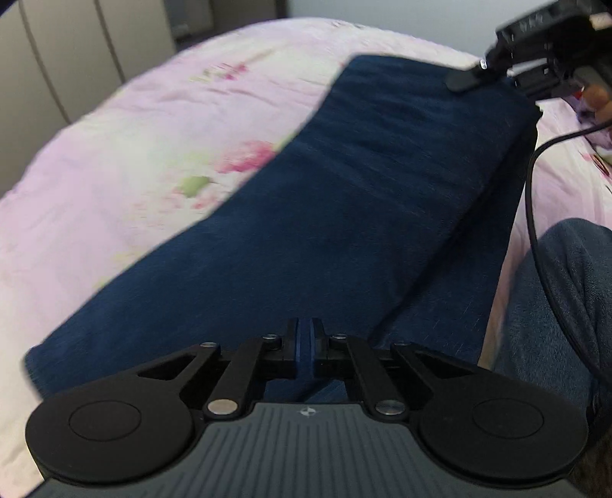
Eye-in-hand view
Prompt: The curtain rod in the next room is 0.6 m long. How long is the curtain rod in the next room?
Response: The curtain rod is 0.6 m long.

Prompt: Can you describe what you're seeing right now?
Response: A dark blue piece of clothing or cloth lies across a pale pink floral cover, with a black gripper in front and another black gripper device holding the cloth at the upper right.

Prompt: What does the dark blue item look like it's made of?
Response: It seems to be made of woven fabric, perhaps denim.

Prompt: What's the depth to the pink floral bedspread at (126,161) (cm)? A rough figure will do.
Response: 39

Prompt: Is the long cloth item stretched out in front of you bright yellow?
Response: No, it's dark navy blue.

